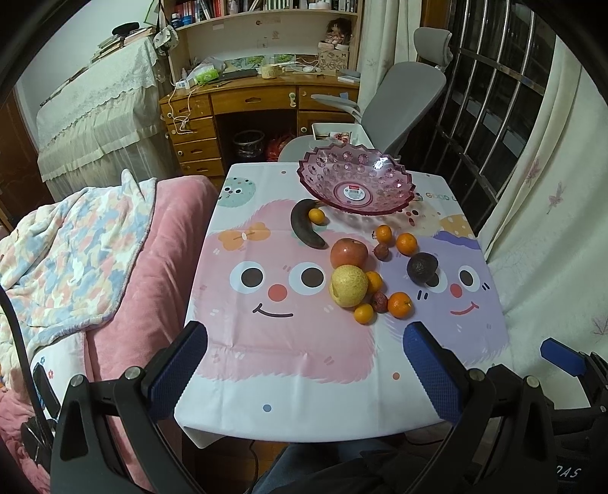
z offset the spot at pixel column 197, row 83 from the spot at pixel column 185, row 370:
96 cm.
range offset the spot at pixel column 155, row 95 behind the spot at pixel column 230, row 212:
46 cm.
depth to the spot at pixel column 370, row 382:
33 cm.
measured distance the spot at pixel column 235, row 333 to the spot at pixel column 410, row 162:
113 cm.
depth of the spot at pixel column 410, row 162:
104 cm.
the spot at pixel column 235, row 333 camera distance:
37 cm.
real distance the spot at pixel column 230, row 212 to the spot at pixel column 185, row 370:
48 cm.
